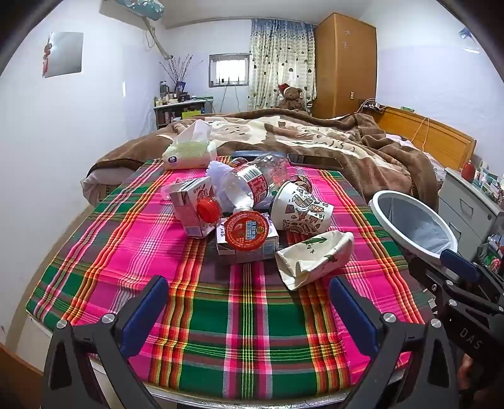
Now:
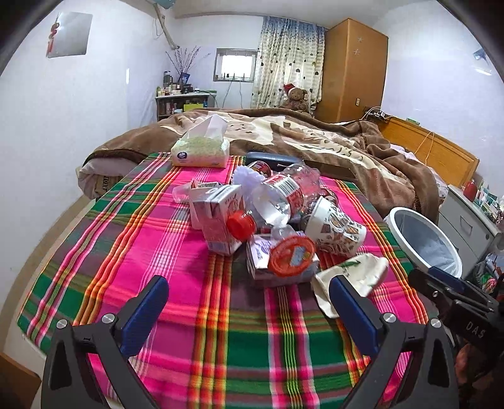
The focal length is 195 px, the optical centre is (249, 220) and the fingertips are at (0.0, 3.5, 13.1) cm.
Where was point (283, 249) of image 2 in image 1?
[235, 224]
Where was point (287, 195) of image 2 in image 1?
[248, 181]
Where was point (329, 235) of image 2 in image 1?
[294, 214]
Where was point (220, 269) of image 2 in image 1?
[195, 250]
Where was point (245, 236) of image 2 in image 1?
[212, 219]
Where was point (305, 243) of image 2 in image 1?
[255, 217]
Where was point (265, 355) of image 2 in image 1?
[225, 321]
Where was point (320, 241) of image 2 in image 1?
[287, 222]
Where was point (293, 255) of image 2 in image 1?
[246, 230]
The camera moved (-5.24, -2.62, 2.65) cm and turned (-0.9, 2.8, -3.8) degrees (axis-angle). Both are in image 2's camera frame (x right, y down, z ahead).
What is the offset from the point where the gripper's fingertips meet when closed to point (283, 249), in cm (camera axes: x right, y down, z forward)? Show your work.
In image 1: (235, 224)
Lens distortion: small
Without the rotation = (235, 224) rotated by (0.9, -2.8, 3.8) degrees = (225, 220)
Disparity in x = 225 - 283 = -58 px
Pixels from centre = 225 - 249 = -24 px
Depth = (focal length * move right - pixels from centre * move ahead) / disparity = (195 * (-5.24) - (-24) * 2.65) / (-58) = (-1021.8 - (-63.6)) / (-58) = -958.2 / (-58) = 16.5 cm
Right of the camera = (x - centre x) * depth / focal length = (283 - 249) * 16.5 / 195 = 2.9 cm
Down from the camera = (y - centre y) * depth / focal length = (249 - 220) * 16.5 / 195 = 2.5 cm
From the fingertips = (right, down, depth) - fingertips = (2.9, 2.5, 16.5) - (0.0, 3.5, 13.1) = (2.9, -1.0, 3.4) cm
Would closing now pinch that exact spot? no
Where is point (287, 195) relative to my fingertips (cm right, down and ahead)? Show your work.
In image 1: (248, 181)
Lens distortion: small
Without the rotation = (248, 181) rotated by (0.9, -2.8, 3.8) degrees = (241, 177)
Disparity in x = 241 - 287 = -46 px
Pixels from centre = 241 - 249 = -8 px
Depth = (focal length * move right - pixels from centre * move ahead) / disparity = (195 * (-5.24) - (-8) * 2.65) / (-46) = (-1021.8 - (-21.2)) / (-46) = -1000.6 / (-46) = 21.8 cm
Right of the camera = (x - centre x) * depth / focal length = (287 - 249) * 21.8 / 195 = 4.2 cm
Down from the camera = (y - centre y) * depth / focal length = (195 - 220) * 21.8 / 195 = -2.8 cm
From the fingertips = (right, down, depth) - fingertips = (4.2, -2.8, 21.8) - (0.0, 3.5, 13.1) = (4.2, -6.3, 8.7) cm
Would closing now pinch that exact spot? no
